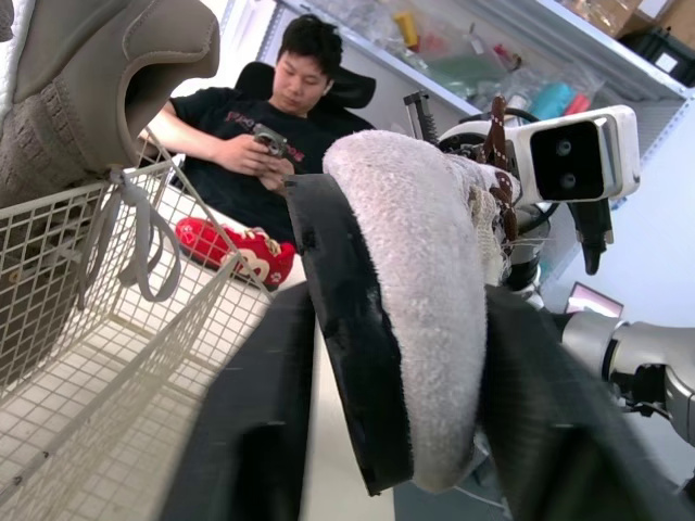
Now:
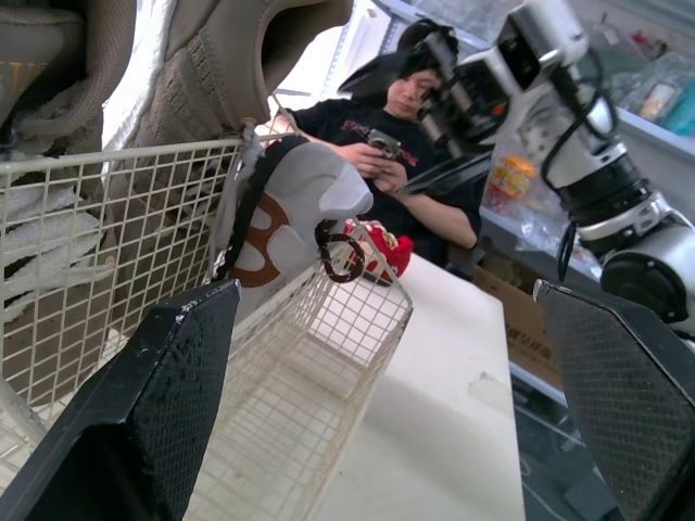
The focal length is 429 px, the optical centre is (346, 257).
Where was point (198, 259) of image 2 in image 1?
[63, 299]
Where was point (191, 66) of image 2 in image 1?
[46, 115]
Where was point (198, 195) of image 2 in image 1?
[60, 242]
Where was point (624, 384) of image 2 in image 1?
on the gripper
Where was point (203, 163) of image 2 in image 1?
[65, 211]
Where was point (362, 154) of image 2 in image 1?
[247, 150]
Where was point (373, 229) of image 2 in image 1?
[255, 236]
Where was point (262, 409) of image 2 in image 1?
[141, 439]
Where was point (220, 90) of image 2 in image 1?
[81, 141]
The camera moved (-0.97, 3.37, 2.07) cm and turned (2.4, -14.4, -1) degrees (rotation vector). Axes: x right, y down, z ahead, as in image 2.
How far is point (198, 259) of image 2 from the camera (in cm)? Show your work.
In image 1: (63, 299)
Lens distortion: small
Corrected for the turn = (63, 299) rotated by (-2.4, 14.4, 1) degrees = (197, 308)
Shift in y = 308 - 259 = 49 px
Pixels from centre = 308 - 257 = 51 px
Depth = (focal length * move down - pixels from centre * move ahead) / shift = (429 * 3.37 - 51 * 2.07) / 49 = (1445.73 - 105.57) / 49 = 1340.16 / 49 = 27.4 cm
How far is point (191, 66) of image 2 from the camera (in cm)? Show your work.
In image 1: (46, 115)
Lens distortion: small
Corrected for the turn = (46, 115) rotated by (-2.4, 14.4, 1) degrees = (189, 147)
Shift in y = 147 - 66 = 81 px
Pixels from centre = 147 - 257 = -110 px
Depth = (focal length * move down - pixels from centre * move ahead) / shift = (429 * 3.37 - (-110) * 2.07) / 81 = (1445.73 - (-227.7)) / 81 = 1673.43 / 81 = 20.7 cm
